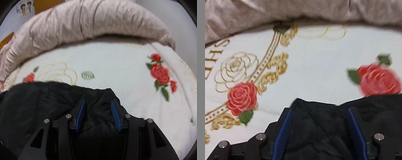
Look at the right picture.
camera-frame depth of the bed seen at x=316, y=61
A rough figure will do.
The camera is 0.25 m from the bed seen at x=316, y=61.
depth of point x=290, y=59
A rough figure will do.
The camera is 0.26 m from point x=290, y=59.
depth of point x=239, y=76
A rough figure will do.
The camera is 0.24 m from point x=239, y=76.
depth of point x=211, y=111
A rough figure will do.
The camera is 0.20 m from point x=211, y=111.
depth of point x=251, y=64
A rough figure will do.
The camera is 0.26 m from point x=251, y=64.
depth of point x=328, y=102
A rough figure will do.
The camera is 0.20 m from point x=328, y=102.
